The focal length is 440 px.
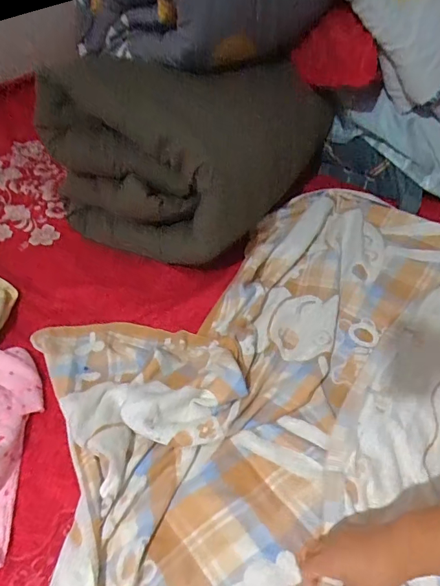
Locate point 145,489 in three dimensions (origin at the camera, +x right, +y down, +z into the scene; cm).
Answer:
(-9.9, 26.4, 58.5)

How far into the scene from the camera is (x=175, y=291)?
2.702 ft

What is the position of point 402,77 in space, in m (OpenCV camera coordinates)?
(0.322, -0.379, 0.770)

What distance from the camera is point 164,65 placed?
85.8 centimetres

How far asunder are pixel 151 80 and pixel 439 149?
0.578 metres

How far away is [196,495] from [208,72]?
29.14 inches

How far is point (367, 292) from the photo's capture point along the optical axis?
2.583 ft

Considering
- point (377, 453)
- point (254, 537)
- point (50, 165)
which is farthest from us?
point (50, 165)

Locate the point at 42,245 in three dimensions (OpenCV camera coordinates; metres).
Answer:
(-0.366, -0.098, 0.902)

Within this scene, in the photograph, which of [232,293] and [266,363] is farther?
[232,293]

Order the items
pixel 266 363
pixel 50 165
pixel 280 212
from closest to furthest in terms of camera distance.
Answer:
pixel 266 363, pixel 280 212, pixel 50 165

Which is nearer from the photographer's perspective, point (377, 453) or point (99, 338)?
point (377, 453)

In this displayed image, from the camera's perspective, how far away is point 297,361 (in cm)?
69.8

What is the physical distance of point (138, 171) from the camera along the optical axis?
29.50 inches

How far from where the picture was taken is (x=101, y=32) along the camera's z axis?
983 mm

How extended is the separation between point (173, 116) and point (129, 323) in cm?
47.5

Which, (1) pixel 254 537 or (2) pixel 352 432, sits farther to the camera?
(2) pixel 352 432

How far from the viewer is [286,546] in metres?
0.542

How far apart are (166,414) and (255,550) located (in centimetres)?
20.0

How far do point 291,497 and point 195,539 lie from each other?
0.135 m

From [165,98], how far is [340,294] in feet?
1.759

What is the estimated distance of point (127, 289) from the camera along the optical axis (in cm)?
82.4

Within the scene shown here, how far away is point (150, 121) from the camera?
90.8 centimetres
